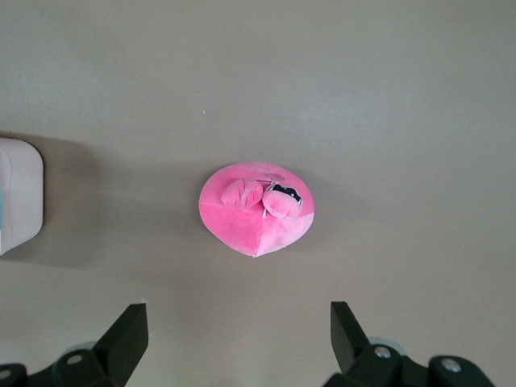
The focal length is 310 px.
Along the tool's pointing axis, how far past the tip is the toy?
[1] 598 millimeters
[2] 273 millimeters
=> 2
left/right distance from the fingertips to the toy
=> right by 9 millimeters
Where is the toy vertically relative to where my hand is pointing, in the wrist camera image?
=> up by 5 millimeters
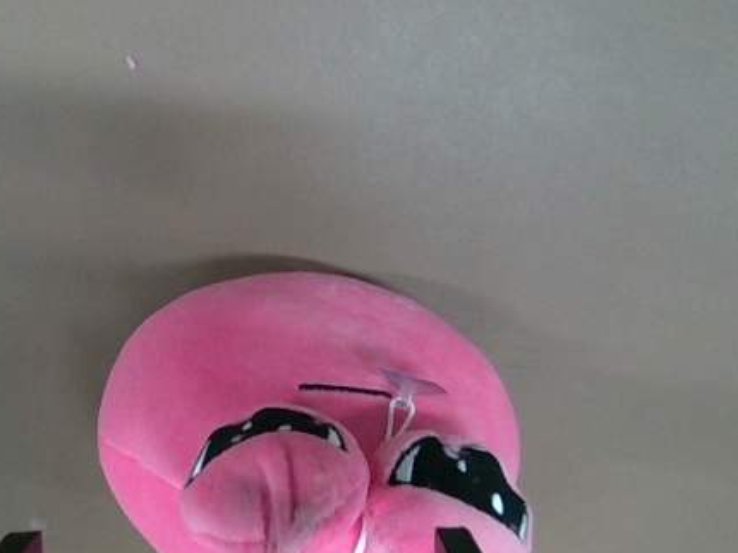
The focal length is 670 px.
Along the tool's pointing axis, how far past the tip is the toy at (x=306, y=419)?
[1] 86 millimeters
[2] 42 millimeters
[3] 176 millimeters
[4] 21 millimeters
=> 2
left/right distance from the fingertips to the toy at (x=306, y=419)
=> right by 18 millimeters
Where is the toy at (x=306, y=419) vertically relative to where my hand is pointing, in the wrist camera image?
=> up by 18 millimeters
